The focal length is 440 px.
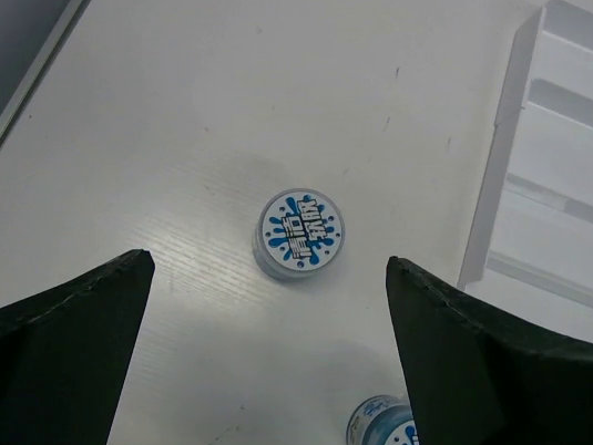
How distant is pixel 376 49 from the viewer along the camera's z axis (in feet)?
1.42

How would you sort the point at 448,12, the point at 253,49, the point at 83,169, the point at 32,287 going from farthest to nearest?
the point at 448,12 > the point at 253,49 > the point at 83,169 > the point at 32,287

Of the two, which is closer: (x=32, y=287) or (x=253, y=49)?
(x=32, y=287)

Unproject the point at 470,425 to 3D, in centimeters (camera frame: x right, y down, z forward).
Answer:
(3.3, 3.8, 8.3)

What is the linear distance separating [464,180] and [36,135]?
390 millimetres

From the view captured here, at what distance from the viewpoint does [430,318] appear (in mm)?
105

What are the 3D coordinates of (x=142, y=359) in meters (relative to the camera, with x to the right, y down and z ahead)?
(-0.122, 0.108, 0.341)

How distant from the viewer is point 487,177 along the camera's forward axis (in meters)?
0.42

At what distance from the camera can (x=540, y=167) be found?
0.43 metres

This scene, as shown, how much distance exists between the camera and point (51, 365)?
0.09 metres

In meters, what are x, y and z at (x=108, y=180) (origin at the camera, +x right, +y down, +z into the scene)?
(-0.161, -0.035, 0.365)

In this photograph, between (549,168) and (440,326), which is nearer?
(440,326)

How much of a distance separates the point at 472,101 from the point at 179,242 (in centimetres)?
31.8

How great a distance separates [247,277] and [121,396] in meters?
0.13

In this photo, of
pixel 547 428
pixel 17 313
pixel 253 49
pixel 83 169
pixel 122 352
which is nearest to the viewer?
pixel 547 428

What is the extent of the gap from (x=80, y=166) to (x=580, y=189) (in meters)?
0.47

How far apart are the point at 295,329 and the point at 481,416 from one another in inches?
11.58

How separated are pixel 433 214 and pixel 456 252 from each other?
0.133 ft

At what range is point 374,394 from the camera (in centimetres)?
36.6

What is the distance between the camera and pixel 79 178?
361mm

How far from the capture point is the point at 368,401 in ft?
1.17

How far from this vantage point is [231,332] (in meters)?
0.36

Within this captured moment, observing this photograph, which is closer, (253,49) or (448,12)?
(253,49)
